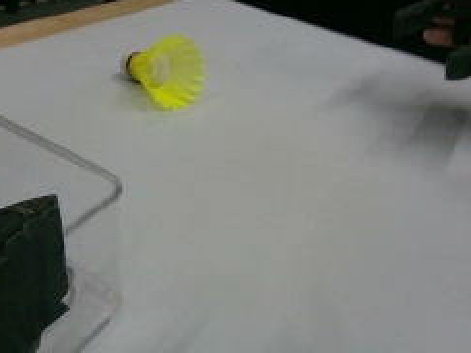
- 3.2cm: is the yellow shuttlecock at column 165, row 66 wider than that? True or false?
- True.
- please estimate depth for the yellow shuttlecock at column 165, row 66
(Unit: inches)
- 15.1in.
